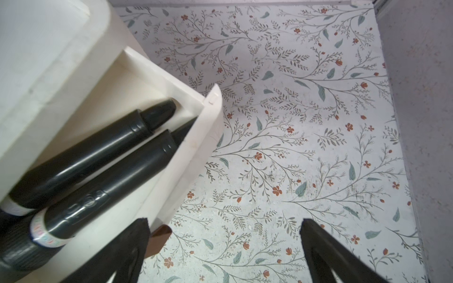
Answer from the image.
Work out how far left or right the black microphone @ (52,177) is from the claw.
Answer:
left 168 mm
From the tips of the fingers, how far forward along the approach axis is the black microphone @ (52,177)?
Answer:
roughly 57 mm
